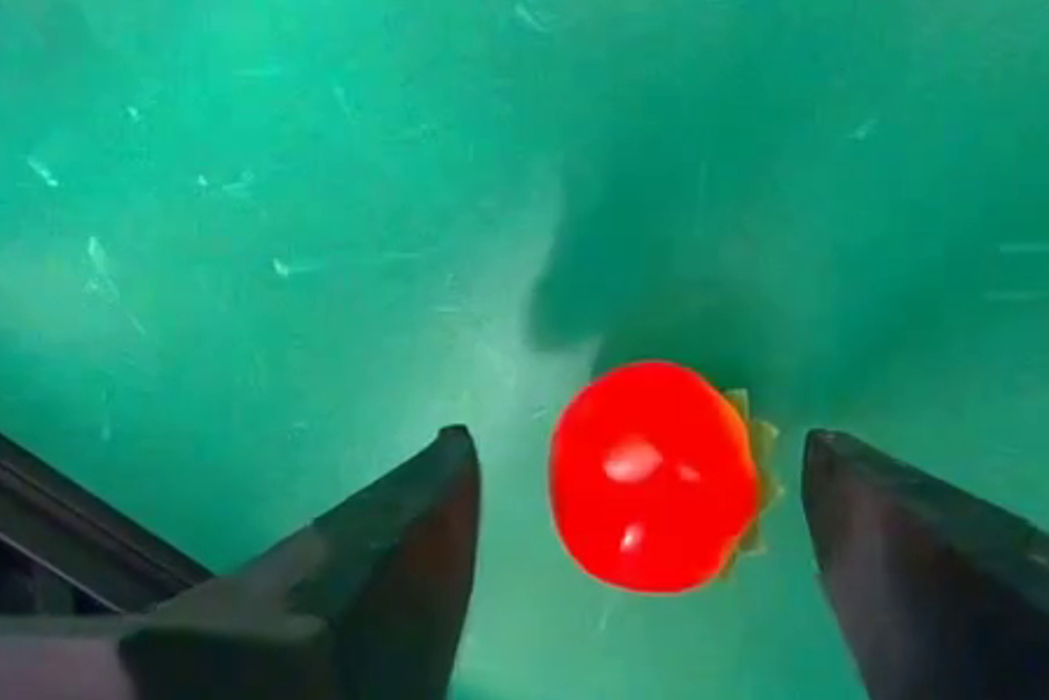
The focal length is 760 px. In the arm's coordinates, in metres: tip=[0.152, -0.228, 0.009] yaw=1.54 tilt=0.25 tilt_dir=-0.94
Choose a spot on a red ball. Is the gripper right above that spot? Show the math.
Red ball: at (645, 474)
Where the gripper would land: (645, 460)
Error right in the picture ≈ 0.001 m
Error up in the picture ≈ 0.008 m
Picture right, in the arm's axes = (cos(yaw), sin(yaw)) = (cos(1.54), sin(1.54)) = (0.031, 1.000)
Picture up, in the arm's axes = (-sin(yaw), cos(yaw)) = (-1.000, 0.031)
Move = error right · picture right + error up · picture up = 0.001 · (0.031, 1.000) + 0.008 · (-1.000, 0.031) = (-0.008, 0.001) m
Target = tip + move = (0.152, -0.228) + (-0.008, 0.001) = (0.144, -0.227) m
Length of the move = √((-0.008)² + 0.001²) = 0.008 m
Lined up (within 0.02 m)? 0.008 < 0.02, so yes
